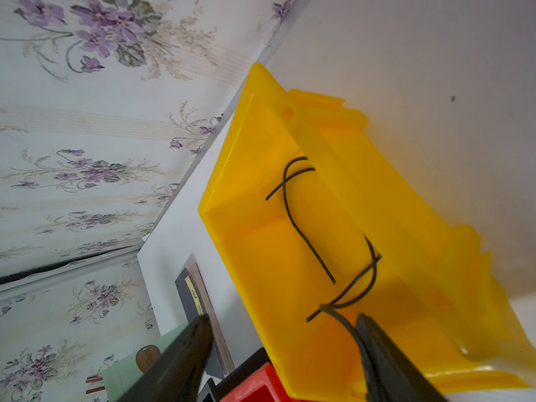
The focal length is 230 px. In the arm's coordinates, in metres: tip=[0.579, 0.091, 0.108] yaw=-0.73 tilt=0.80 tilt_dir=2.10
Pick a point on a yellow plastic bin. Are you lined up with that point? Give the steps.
Yellow plastic bin: at (292, 127)
Going straight down, the gripper lands at: (374, 250)
Error right in the image ≈ -0.014 m
Error up in the image ≈ 0.077 m
Image right, in the arm's axes = (cos(yaw), sin(yaw)) = (cos(-0.73), sin(-0.73)) = (0.745, -0.667)
Image up, in the arm's axes = (-sin(yaw), cos(yaw)) = (0.667, 0.745)
Move = error right × image right + error up × image up = -0.014 × (0.745, -0.667) + 0.077 × (0.667, 0.745) = (0.041, 0.067) m
New position = tip + move = (0.579, 0.091) + (0.041, 0.067) = (0.620, 0.158) m
Distance to move = √(0.041² + 0.067²) = 0.079 m
Lined up (within 0.02 m)? 0.079 ≥ 0.02, so no
